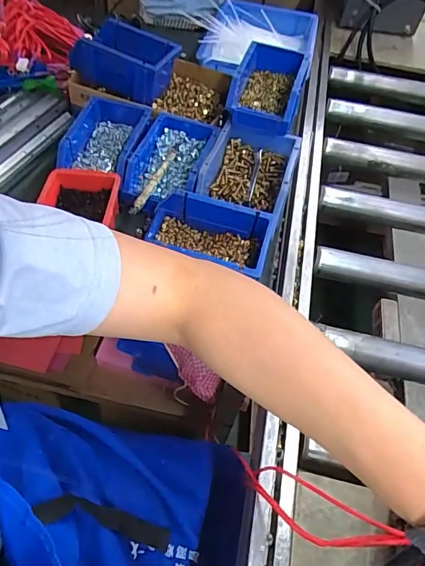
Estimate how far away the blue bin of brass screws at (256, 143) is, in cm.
62.8
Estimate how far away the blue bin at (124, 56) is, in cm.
72.5
